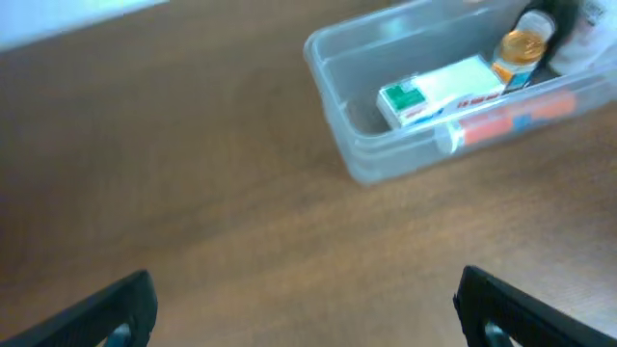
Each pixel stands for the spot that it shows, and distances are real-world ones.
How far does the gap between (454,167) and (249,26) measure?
0.341m

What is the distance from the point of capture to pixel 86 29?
0.494 meters

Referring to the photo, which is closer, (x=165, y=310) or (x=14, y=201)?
(x=165, y=310)

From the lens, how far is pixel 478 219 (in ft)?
0.972

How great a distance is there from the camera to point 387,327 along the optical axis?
0.264 meters

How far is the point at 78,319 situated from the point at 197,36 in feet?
1.543

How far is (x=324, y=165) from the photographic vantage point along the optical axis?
33.9 centimetres

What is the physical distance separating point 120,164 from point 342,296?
294mm

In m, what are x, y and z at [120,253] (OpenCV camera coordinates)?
(-0.193, 0.082, 0.318)

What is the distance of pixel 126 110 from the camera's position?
0.406m

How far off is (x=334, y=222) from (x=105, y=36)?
18.17 inches

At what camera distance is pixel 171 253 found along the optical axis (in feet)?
1.028

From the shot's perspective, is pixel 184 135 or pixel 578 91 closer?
pixel 578 91

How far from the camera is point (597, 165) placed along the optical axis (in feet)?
1.008

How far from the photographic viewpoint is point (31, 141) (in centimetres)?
40.0

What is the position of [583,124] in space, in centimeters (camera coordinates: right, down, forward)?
(29.1, -5.2, 32.8)

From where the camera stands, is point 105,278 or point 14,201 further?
point 14,201

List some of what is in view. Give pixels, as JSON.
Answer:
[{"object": "container", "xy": [336, 92]}]
